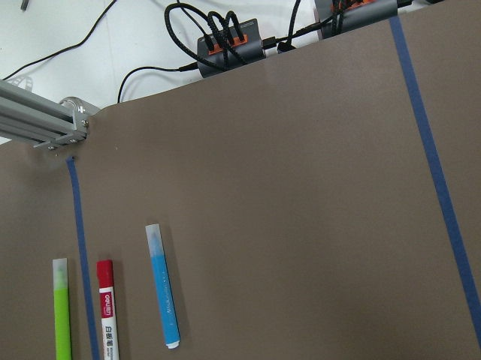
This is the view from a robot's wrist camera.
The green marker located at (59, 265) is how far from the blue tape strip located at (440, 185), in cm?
Around 43.4 centimeters.
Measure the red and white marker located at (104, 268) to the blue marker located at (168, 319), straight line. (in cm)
The distance is about 9.8 centimeters.
